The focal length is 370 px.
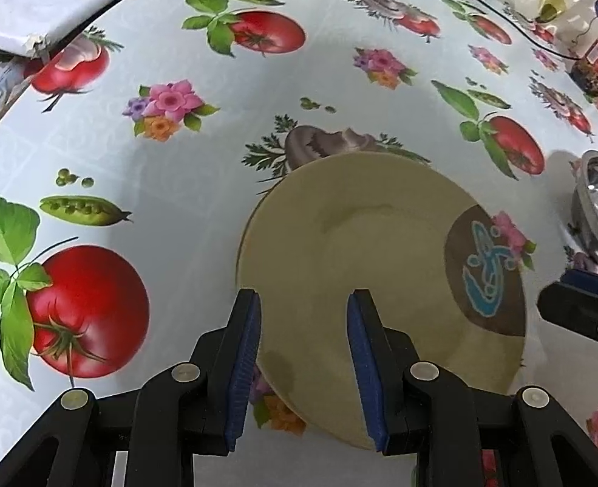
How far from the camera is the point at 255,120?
229mm

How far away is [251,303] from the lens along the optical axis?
113 millimetres

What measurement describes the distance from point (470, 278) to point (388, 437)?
0.137m

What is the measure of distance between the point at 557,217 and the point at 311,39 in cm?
25.9

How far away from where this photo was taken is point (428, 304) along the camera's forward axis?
175mm

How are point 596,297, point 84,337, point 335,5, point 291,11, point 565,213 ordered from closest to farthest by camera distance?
1. point 596,297
2. point 84,337
3. point 565,213
4. point 291,11
5. point 335,5

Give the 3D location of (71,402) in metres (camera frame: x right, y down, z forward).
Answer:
(-0.050, 0.037, 0.067)

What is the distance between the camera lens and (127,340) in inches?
6.19

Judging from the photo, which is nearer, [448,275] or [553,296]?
[553,296]

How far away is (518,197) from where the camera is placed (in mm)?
257

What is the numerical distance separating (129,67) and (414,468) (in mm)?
305

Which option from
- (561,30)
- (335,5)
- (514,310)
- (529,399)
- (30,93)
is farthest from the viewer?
(561,30)

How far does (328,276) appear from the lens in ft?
0.555

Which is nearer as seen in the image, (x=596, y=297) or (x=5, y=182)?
(x=596, y=297)

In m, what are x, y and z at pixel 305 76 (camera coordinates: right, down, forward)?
(0.004, -0.123, 0.258)

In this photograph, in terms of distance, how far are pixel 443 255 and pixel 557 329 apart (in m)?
0.122

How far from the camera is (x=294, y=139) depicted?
0.750 feet

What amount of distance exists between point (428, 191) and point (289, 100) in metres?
0.115

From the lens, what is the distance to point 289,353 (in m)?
0.144

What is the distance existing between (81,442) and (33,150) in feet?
0.652

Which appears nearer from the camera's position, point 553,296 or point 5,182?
point 553,296

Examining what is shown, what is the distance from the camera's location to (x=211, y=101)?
0.227 meters

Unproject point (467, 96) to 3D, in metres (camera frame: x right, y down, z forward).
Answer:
(0.156, -0.132, 0.300)
